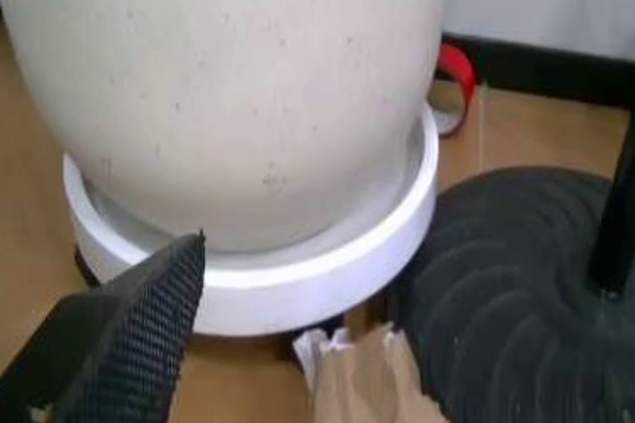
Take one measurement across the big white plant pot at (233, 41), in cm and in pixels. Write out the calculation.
Real size ≈ 33.4 cm
Endpoints: (12, 41), (439, 41)
Size in pixels = 439 − 12 = 427 px
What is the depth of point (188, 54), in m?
0.362
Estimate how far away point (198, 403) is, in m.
0.515
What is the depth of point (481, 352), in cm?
49.3
